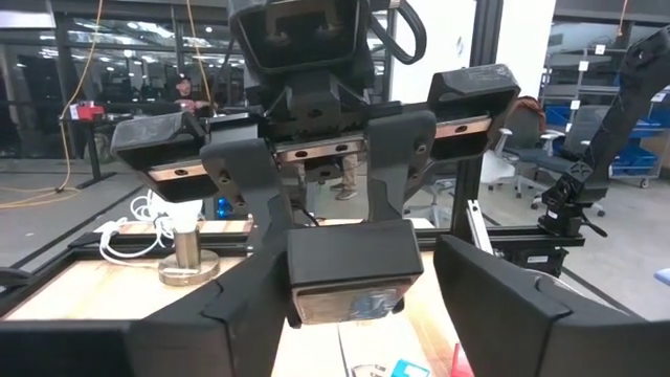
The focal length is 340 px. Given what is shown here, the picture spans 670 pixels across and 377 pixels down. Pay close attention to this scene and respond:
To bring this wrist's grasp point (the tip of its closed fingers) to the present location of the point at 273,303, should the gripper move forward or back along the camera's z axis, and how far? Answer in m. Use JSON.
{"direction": "back", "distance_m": 0.027}

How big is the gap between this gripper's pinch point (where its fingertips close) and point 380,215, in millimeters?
37

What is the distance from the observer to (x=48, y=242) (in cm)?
262.3

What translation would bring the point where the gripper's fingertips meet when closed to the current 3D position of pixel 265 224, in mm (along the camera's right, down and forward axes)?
(-40, -5, 33)

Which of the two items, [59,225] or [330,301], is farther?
[59,225]

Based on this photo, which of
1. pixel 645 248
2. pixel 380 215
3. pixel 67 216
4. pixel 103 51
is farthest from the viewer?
pixel 103 51

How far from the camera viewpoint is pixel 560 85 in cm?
431.7

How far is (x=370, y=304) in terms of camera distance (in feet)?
0.345

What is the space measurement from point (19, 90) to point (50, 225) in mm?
2612

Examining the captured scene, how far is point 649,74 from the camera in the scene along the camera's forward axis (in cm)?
52.9

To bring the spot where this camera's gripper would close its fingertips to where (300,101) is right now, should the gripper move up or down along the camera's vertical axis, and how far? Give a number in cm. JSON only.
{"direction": "up", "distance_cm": 5.9}

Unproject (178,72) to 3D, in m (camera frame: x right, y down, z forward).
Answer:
(-2.057, -1.536, 4.357)

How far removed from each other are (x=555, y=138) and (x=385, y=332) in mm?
4786

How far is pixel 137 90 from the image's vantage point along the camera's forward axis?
14.272 ft

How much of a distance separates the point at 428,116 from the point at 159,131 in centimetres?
11.8

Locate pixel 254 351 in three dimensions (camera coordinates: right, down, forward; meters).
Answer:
(-0.017, 0.034, 0.071)

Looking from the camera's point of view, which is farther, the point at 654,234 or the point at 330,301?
the point at 654,234

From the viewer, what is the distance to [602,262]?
2.634 m

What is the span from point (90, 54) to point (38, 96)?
89.9 cm

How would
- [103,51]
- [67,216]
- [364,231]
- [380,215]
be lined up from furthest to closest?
[103,51], [67,216], [380,215], [364,231]

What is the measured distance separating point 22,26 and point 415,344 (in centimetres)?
589.4

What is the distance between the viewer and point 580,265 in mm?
2574

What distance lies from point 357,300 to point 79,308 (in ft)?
1.789

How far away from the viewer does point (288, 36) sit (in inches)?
5.30

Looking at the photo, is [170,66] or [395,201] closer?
[395,201]

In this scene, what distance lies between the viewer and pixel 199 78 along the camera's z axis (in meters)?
4.395

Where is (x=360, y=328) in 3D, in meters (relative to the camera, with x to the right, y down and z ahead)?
(0.031, 0.184, 0.455)
